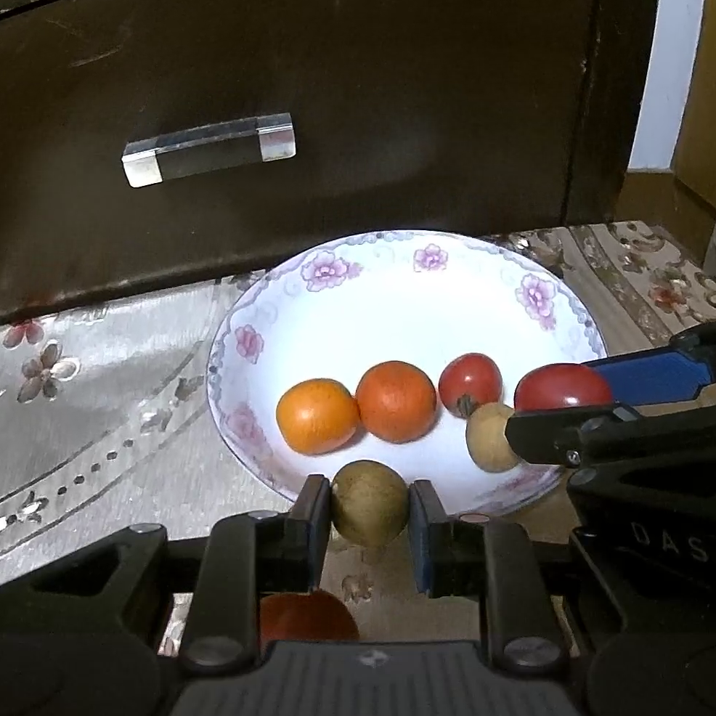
### If you stood in front of the camera, facing it, which way, right or left, would you turn your head to look straight at the small red tomato located at (470, 380)?
Options: left | right
left

### Splitting the photo down the middle, which half would be wrong to throw away if the small red tomato located at (470, 380) is needed, right or left?
Options: left | right
right

